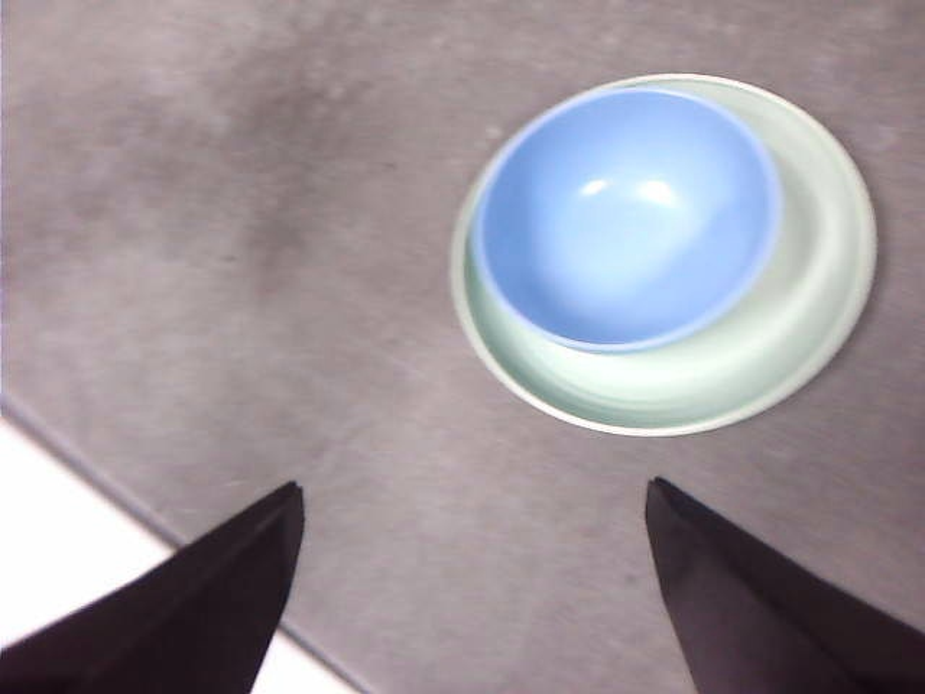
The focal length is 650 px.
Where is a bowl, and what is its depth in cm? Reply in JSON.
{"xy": [627, 210], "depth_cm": 36.9}
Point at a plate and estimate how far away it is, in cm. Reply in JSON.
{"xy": [704, 382], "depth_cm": 31.9}
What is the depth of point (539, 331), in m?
0.310
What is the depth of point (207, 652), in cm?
8.7
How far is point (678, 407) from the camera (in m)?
0.315
